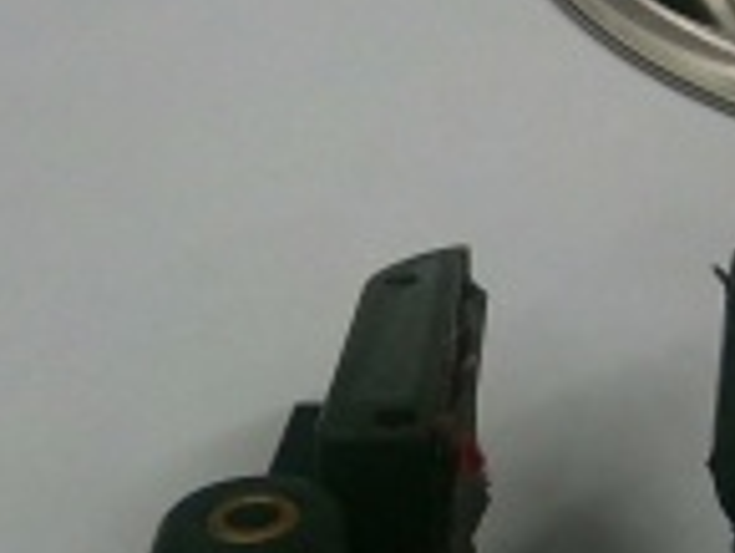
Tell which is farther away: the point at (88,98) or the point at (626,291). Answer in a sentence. Of the point at (88,98) and the point at (626,291), the camera is farther from the point at (88,98).
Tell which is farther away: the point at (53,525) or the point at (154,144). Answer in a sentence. Of the point at (53,525) and the point at (154,144), the camera is farther from the point at (154,144).
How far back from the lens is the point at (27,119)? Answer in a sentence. The point at (27,119) sits 16.6 centimeters from the camera.
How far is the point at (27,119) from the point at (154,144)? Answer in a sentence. A string stretched from the point at (27,119) to the point at (154,144) would measure 2.0 centimeters.
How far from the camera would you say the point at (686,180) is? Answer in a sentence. The camera depth at the point at (686,180) is 14.7 centimeters.
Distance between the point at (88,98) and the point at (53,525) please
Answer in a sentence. The vector from the point at (88,98) to the point at (53,525) has a length of 6.8 centimeters.
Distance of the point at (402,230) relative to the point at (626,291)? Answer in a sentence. Measured point to point, the point at (626,291) and the point at (402,230) are 3.0 centimeters apart.
